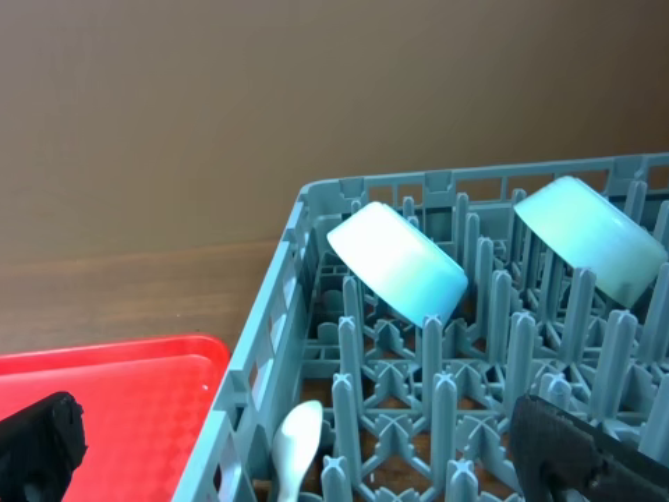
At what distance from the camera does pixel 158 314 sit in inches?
19.19

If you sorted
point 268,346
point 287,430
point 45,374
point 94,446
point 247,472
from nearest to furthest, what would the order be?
point 247,472 < point 287,430 < point 268,346 < point 94,446 < point 45,374

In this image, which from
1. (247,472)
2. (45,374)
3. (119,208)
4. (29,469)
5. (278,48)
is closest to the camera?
(29,469)

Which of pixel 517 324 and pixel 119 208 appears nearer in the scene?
pixel 517 324

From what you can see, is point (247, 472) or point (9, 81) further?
point (9, 81)

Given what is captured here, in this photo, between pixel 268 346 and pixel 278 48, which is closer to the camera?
pixel 268 346

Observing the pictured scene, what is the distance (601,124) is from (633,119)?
0.117 ft

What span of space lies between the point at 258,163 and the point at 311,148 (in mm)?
73

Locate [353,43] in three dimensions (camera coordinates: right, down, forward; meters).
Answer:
(0.021, -0.243, 0.533)

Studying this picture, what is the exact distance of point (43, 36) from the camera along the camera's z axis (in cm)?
52.1

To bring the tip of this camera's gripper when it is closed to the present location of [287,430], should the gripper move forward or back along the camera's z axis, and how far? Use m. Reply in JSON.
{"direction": "forward", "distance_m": 0.171}

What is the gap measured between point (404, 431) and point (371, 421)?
0.027 m

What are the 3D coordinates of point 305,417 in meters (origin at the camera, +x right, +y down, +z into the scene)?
(-0.018, 0.100, 0.271)

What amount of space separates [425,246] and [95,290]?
43.8cm

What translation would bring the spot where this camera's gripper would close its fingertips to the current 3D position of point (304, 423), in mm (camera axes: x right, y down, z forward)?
(-10, 68, 173)

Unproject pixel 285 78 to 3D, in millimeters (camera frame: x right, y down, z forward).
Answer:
(-61, -210, 549)

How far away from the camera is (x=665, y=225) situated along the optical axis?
0.409m

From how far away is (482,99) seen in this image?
0.563 meters

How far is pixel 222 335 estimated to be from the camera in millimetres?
442

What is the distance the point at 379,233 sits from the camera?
329 mm

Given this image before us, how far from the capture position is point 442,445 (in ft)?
0.805

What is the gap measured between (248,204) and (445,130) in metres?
0.273

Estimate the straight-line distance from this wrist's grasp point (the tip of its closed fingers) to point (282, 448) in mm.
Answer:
183

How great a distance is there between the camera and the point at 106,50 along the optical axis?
20.85 inches

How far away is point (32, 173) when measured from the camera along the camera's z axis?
592 millimetres

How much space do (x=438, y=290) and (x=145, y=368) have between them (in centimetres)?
27.0

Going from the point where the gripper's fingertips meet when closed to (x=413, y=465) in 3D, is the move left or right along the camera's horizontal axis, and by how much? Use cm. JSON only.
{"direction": "right", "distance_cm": 5.6}
